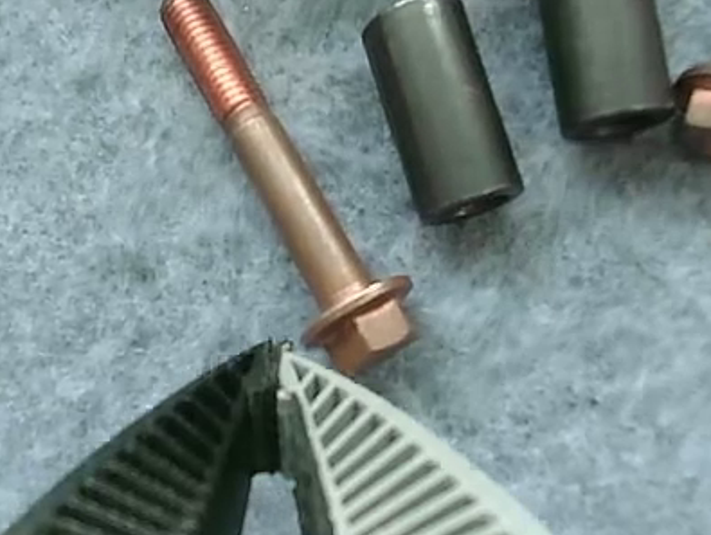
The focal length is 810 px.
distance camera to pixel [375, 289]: 12.6 centimetres.
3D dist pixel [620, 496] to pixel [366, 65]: 8.4 centimetres.
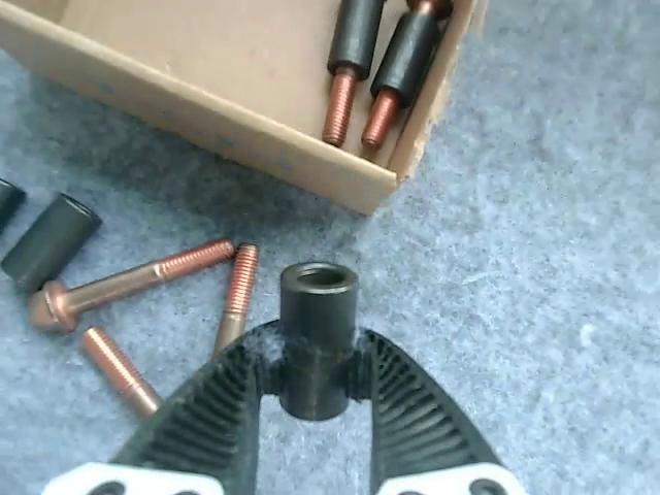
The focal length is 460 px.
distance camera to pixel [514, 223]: 20.0 centimetres.
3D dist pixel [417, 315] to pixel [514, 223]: 5.8 centimetres.
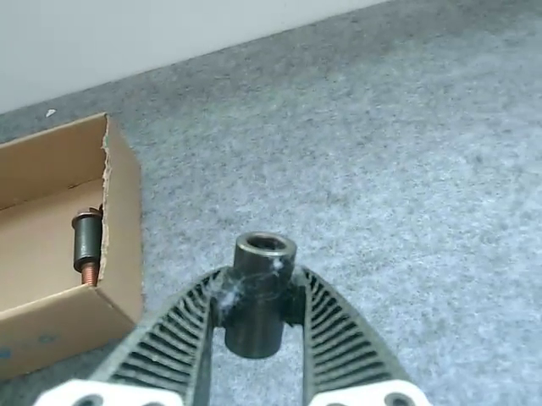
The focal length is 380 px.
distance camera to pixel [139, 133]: 33.9 centimetres.
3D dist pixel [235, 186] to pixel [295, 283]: 16.5 centimetres.
